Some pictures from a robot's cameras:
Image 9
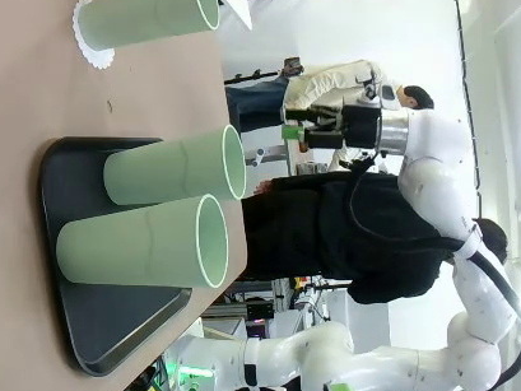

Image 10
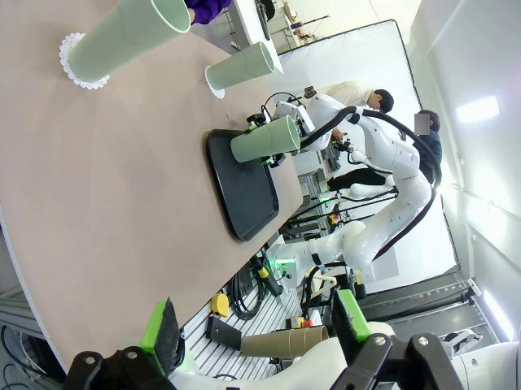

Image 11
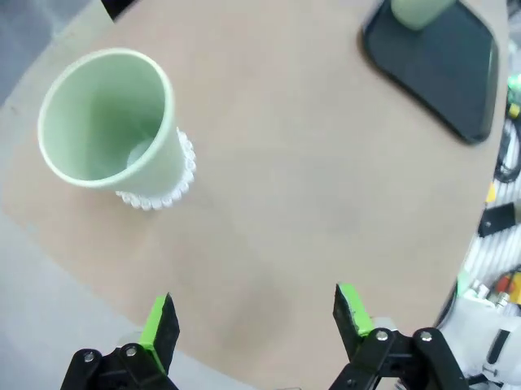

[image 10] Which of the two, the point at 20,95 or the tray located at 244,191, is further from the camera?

the tray located at 244,191

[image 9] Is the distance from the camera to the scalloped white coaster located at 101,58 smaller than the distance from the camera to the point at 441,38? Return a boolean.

true

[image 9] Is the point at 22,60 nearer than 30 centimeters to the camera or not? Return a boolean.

false

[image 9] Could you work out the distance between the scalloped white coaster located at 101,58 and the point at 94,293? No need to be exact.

31 centimeters

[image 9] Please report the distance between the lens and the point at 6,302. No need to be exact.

35 centimeters

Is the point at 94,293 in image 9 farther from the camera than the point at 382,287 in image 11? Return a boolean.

true

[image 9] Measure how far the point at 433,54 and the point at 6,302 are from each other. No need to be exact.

387 centimeters

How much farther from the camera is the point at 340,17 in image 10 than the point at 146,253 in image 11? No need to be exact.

373 centimeters

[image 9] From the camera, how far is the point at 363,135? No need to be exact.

78 centimeters

